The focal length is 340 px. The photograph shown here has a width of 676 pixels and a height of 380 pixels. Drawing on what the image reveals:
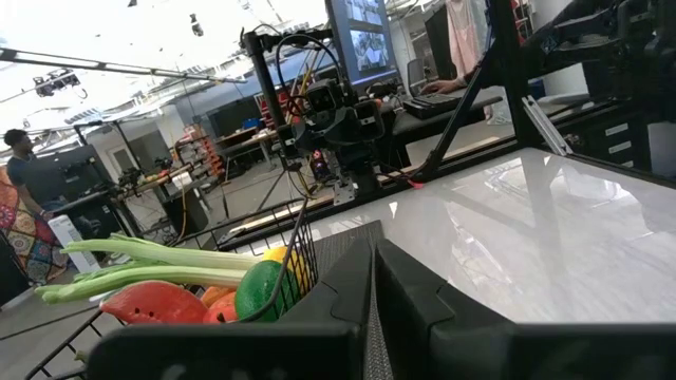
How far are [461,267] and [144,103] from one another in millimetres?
4746

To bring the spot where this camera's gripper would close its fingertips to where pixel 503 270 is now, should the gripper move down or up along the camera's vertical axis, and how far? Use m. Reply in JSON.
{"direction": "down", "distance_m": 0.060}

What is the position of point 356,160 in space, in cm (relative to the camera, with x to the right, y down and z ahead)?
(2.9, -6.1, 65.2)

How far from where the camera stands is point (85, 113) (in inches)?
155.02

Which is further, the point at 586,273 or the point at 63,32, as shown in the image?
the point at 63,32

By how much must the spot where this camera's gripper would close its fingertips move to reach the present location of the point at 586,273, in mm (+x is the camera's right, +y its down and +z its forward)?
(214, 55, 199)

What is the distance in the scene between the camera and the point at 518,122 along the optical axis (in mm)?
605

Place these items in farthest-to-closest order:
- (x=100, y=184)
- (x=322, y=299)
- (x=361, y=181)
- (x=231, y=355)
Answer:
(x=100, y=184), (x=361, y=181), (x=322, y=299), (x=231, y=355)

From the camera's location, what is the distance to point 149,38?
156.38 inches

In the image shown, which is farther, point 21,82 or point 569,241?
point 21,82

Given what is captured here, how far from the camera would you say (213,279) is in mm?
404

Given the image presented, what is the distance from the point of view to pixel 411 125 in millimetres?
744

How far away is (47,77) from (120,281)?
466.3 centimetres

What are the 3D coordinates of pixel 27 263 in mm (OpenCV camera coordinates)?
(-3161, 709, 3419)

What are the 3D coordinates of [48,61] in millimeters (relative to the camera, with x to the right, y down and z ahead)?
(-3206, -1440, 3705)

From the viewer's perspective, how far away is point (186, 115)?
4.305 m

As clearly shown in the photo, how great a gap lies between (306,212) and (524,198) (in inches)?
13.90

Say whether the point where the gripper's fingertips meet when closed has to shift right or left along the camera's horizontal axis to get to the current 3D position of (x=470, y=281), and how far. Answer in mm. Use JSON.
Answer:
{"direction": "right", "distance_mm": 123}

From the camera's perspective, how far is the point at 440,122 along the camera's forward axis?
0.737 m

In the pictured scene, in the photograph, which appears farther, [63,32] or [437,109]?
[63,32]

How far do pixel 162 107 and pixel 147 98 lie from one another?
0.197m

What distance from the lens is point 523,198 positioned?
1.421 feet

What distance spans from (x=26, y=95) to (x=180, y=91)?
151.6 cm

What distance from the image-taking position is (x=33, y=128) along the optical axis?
145.33 inches

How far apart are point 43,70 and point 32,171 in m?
1.252

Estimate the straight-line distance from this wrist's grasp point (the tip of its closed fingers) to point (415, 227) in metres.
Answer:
0.365

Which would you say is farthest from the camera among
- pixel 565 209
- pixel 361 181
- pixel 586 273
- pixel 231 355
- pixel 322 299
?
pixel 361 181
